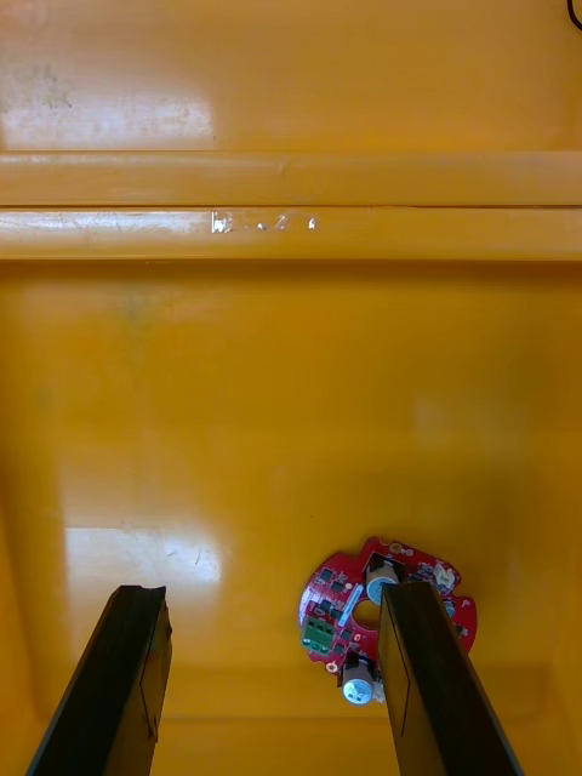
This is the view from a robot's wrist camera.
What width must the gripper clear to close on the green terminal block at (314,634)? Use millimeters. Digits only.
15
